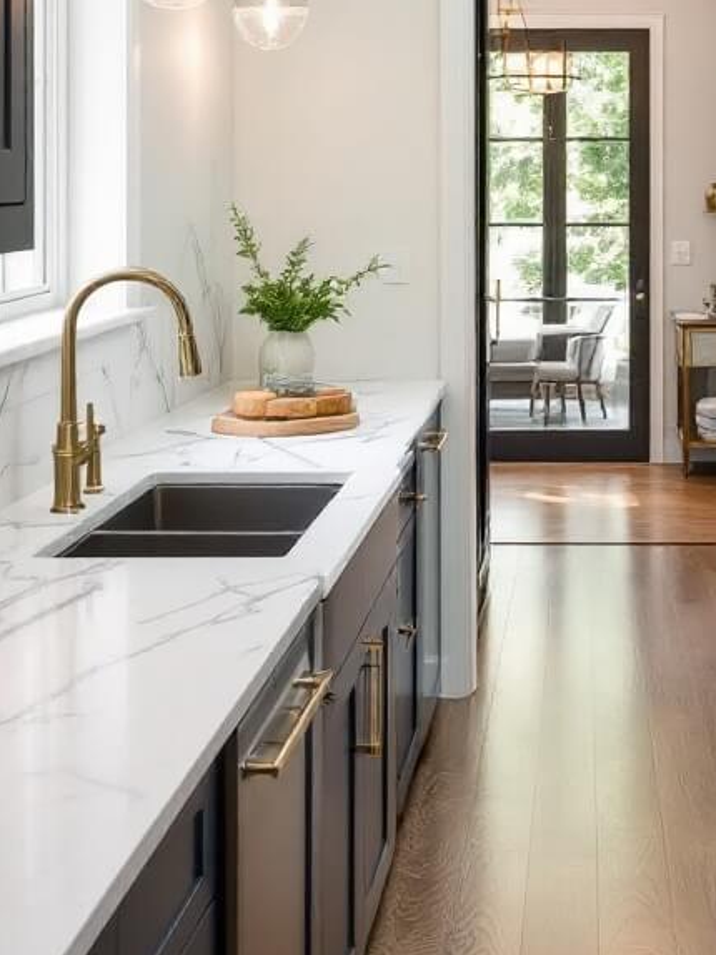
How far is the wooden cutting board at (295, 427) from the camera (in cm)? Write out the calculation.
Endpoints: (212, 425), (359, 425)
Physical size ≈ 32.3 cm
Apparent size = 359 − 212 = 147 px
Focal length ≈ 1630 px
Distance = focal length × physical size / apparent size = 1630 × 32.3 / 147 = 358.2 cm
